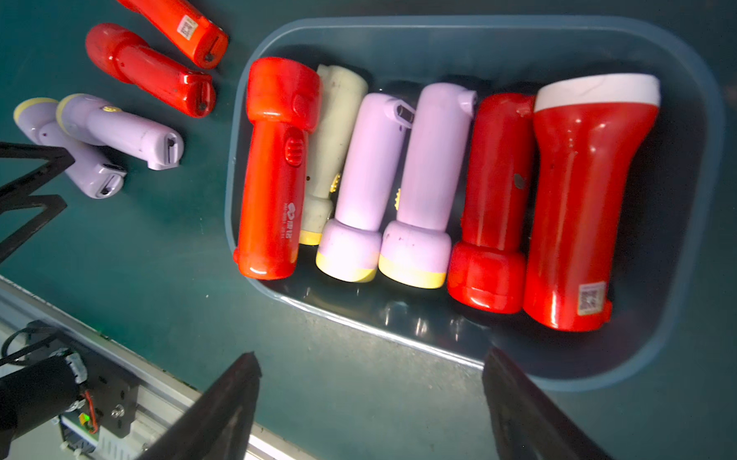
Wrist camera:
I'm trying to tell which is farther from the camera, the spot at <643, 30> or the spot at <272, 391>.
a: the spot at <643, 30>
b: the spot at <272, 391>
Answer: b
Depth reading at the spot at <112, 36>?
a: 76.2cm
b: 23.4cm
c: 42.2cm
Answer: b
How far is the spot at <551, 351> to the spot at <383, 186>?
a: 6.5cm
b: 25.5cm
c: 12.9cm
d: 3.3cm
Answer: c
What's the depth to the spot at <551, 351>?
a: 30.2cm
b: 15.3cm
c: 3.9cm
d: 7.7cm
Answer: b
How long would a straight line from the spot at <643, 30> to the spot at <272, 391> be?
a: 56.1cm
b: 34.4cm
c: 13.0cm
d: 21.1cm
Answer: b
